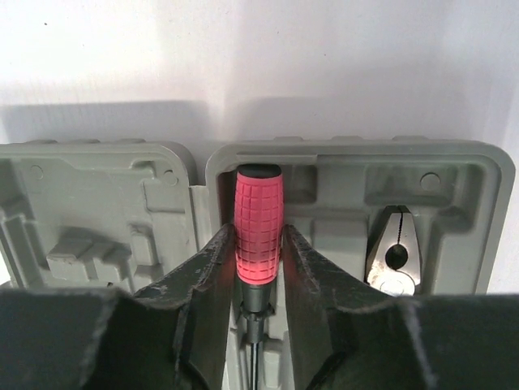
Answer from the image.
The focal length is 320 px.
### If the red-handled screwdriver at pixel column 258, row 207 and the pliers at pixel column 395, row 258 were packed in a box in reverse order from how the photo shows them, which side would the red-handled screwdriver at pixel column 258, row 207 be on, right or left?
A) right
B) left
A) right

### If the pliers at pixel column 395, row 258 were turned to face away from the red-handled screwdriver at pixel column 258, row 207, which way would it face in the image, left or right?
A) left
B) right
B) right

